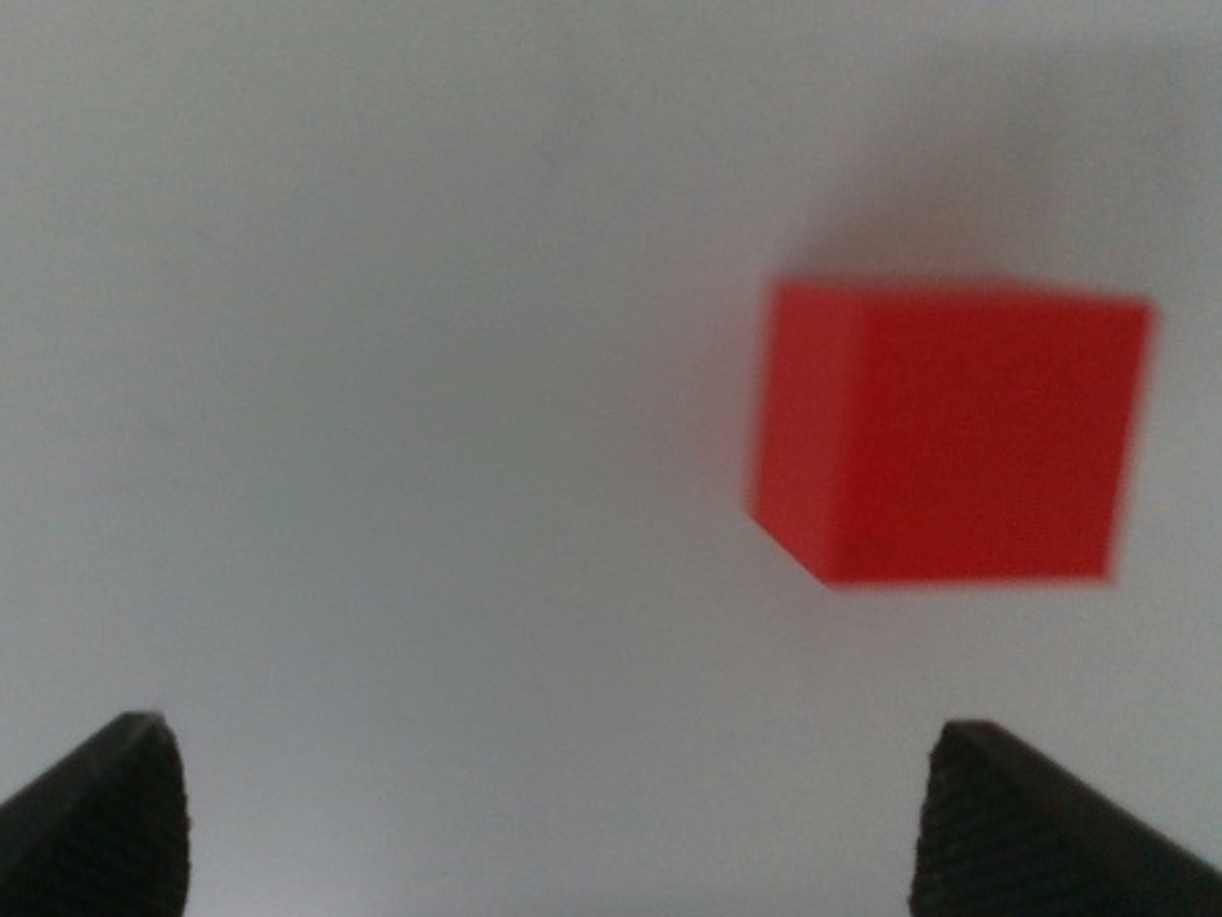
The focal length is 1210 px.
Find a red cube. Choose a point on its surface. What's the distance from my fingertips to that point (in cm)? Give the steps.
Where the fingertips would meet: at (546, 812), depth ≈ 11.9 cm
Red cube: at (953, 434), depth ≈ 19.6 cm
Forward = object depth - fingertip depth = 19.6 - 11.9 = 7.7 cm
Right of the fingertips ≈ 7.1 cm
Down from the fingertips ≈ -4.1 cm
Straight-line distance = sqrt(forward^2 + right^2 + down^2) = sqrt(7.7^2 + 7.1^2 + (-4.1)^2) = 11.2 cm
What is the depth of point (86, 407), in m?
0.232
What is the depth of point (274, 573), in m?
0.241
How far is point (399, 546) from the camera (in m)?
0.242
